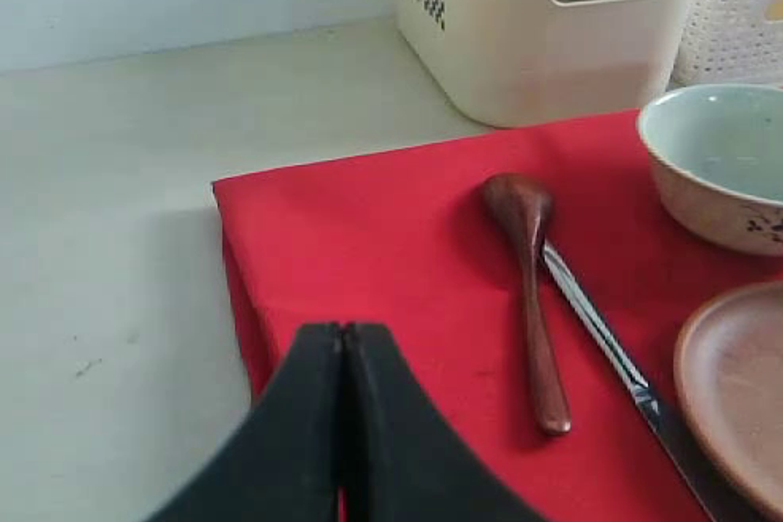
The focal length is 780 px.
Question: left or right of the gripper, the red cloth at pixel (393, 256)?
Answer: right

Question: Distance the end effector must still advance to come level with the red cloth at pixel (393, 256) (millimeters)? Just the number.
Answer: 273

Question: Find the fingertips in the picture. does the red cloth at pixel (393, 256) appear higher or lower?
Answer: higher

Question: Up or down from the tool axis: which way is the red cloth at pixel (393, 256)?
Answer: down

